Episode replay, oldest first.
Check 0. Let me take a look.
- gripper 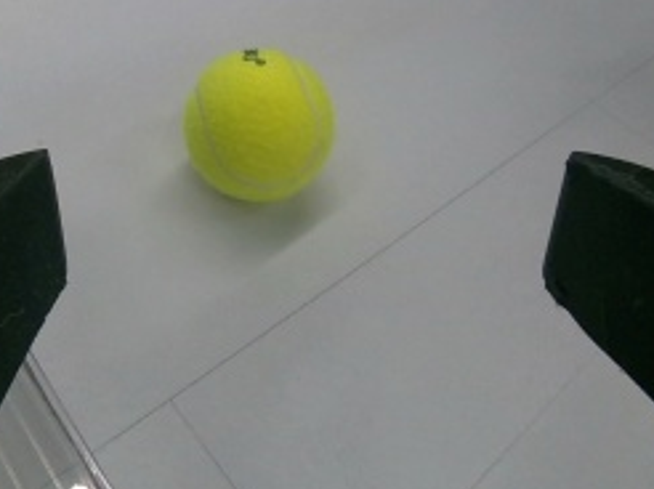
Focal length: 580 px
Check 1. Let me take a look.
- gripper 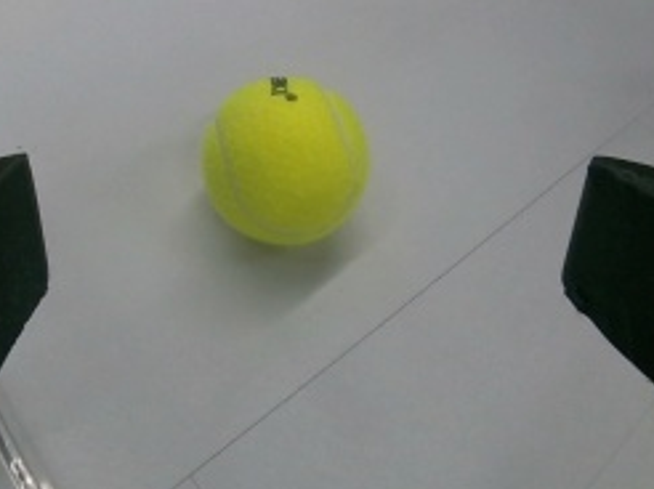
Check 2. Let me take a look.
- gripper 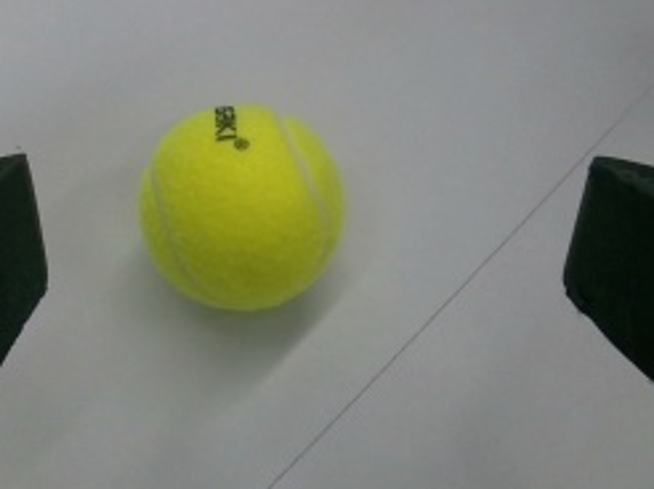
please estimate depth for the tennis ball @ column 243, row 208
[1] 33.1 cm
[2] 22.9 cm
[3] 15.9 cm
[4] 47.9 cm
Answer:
[3]
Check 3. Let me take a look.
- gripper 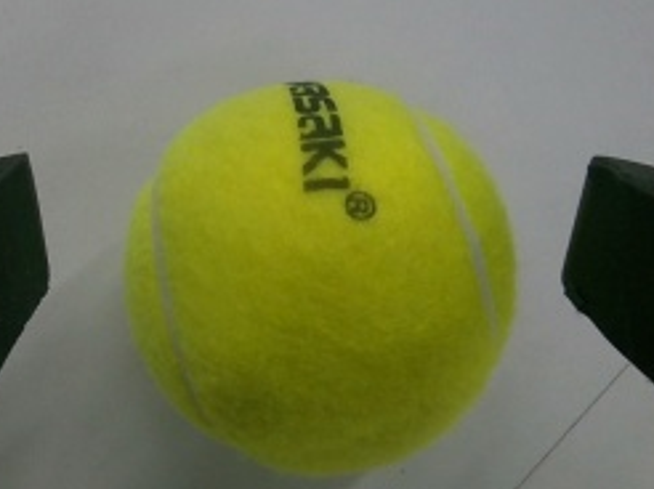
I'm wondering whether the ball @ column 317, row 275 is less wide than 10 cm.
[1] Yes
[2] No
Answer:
[1]
